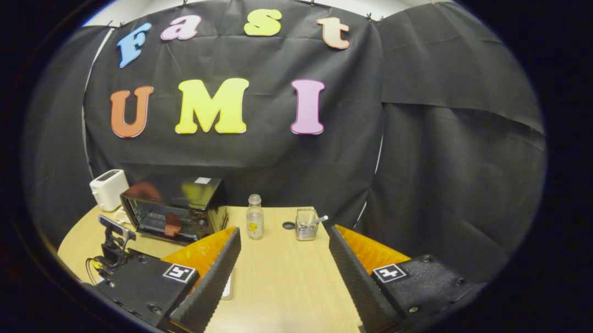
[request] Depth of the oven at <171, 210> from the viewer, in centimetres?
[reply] Around 53.2 centimetres.
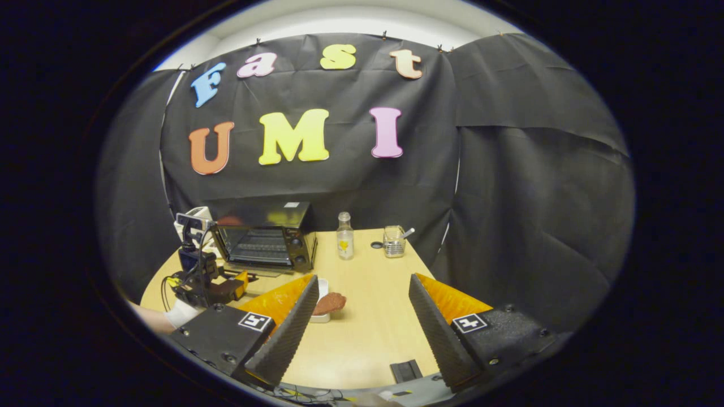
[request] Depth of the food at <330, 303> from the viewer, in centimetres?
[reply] Around 38.7 centimetres.
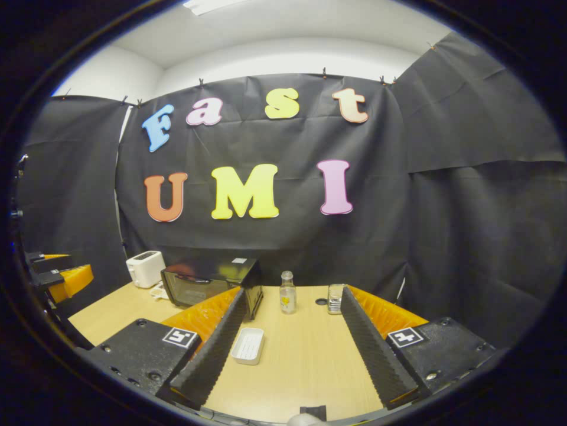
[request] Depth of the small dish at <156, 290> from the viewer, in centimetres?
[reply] Around 67.7 centimetres.
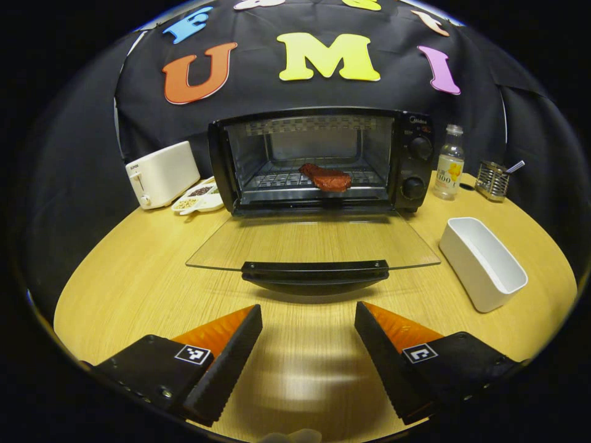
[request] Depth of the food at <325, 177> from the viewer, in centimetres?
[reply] Around 29.4 centimetres.
